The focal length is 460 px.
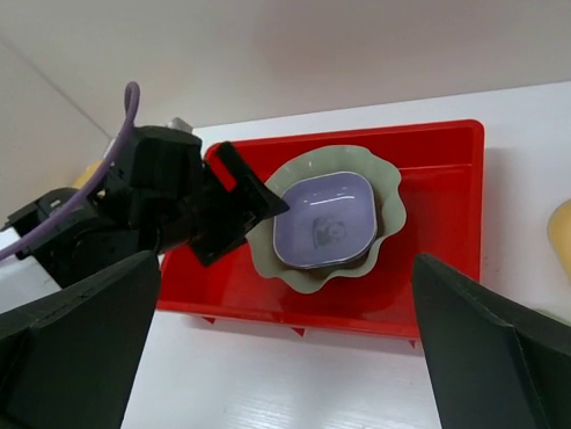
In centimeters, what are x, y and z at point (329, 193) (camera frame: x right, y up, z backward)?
(6.5, 3.2, -67.2)

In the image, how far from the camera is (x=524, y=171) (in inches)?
23.31

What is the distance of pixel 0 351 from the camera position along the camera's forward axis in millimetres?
74

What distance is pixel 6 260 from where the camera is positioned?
1.104 feet

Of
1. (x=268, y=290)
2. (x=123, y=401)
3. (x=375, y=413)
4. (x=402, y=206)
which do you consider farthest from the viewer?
(x=268, y=290)

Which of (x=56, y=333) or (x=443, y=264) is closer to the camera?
(x=56, y=333)

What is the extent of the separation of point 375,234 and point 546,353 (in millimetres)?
520

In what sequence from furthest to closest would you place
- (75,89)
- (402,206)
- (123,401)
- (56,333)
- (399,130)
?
(75,89)
(399,130)
(402,206)
(123,401)
(56,333)

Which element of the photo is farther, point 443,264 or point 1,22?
point 1,22

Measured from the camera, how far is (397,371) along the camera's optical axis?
20.85 inches

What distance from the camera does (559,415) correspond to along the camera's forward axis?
6.3 cm

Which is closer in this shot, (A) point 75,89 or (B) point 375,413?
(B) point 375,413

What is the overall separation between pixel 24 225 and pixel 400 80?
22.16 inches

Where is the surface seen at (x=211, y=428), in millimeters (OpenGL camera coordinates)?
(-95, -274, -590)

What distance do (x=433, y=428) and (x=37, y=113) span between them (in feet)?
2.890

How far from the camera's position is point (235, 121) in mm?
893

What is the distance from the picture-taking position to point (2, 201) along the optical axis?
2.756 ft

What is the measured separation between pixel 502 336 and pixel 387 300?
0.512 m

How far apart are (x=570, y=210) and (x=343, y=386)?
338 mm

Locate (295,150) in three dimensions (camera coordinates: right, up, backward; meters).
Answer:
(0.017, 0.099, -0.701)

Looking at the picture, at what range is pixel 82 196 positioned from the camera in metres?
0.364

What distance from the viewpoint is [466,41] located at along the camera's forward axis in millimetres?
617

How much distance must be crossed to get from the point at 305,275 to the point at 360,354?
120 mm
